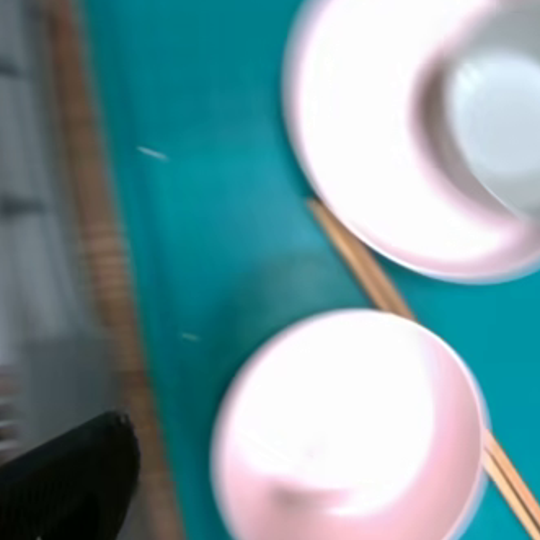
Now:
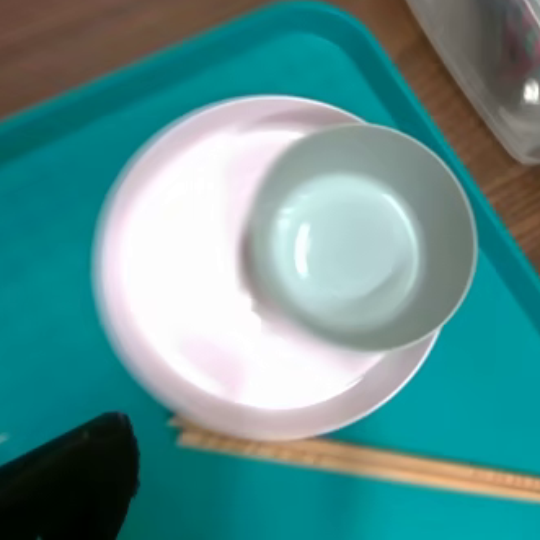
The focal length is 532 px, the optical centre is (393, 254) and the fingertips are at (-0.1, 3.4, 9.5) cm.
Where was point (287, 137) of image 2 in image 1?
[484, 2]
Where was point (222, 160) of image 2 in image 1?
out of view
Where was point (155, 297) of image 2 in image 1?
[332, 95]
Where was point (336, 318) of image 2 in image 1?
[486, 184]
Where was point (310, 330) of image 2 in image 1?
[457, 186]
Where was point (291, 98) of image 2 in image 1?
out of view
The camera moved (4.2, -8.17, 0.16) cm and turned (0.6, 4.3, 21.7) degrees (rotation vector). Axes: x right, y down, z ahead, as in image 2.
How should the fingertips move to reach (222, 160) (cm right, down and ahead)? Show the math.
Match in image 1: out of view, so can't triangulate
Estimated depth ≈ 29.5 cm
Right of the camera = (x - centre x) * depth / focal length = (222 - 393) * 29.5 / 532 = -9.5 cm
Down from the camera = (y - centre y) * depth / focal length = (160 - 254) * 29.5 / 532 = -5.2 cm
From the fingertips = (right, down, depth) - fingertips = (-9.5, -5.2, 29.5) - (-0.1, 3.4, 9.5) = (-9.4, -8.6, 20.0) cm
Between the fingers? no
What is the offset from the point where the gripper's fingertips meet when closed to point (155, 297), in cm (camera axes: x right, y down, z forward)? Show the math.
Match in image 1: (332, 95)
Lens distortion: small
Corrected for the turn = (332, 95) rotated by (-0.6, -4.3, -21.7) degrees = (238, 140)
Shift in y = 140 - 297 = -157 px
Pixels from centre = 140 - 254 = -114 px
Depth = (focal length * move down - pixels from centre * move ahead) / shift = (532 * (-8.17) - (-114) * 0.16) / (-157) = (-4346.44 - (-18.24)) / (-157) = -4328.2 / (-157) = 27.6 cm
Right of the camera = (x - centre x) * depth / focal length = (155 - 393) * 27.6 / 532 = -12.3 cm
Down from the camera = (y - centre y) * depth / focal length = (297 - 254) * 27.6 / 532 = 2.2 cm
From the fingertips = (right, down, depth) - fingertips = (-12.3, 2.2, 27.6) - (-0.1, 3.4, 9.5) = (-12.2, -1.2, 18.1) cm
Between the fingers? no
